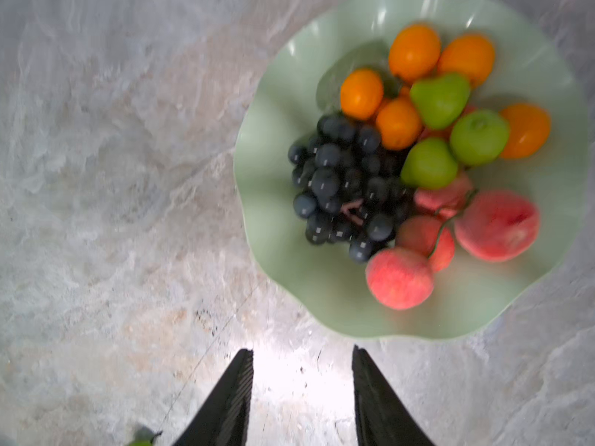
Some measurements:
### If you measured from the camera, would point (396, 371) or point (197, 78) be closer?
point (396, 371)

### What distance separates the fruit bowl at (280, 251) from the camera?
roughly 204 mm

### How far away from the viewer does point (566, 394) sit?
roughly 193 mm

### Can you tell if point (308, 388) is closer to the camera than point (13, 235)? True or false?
true

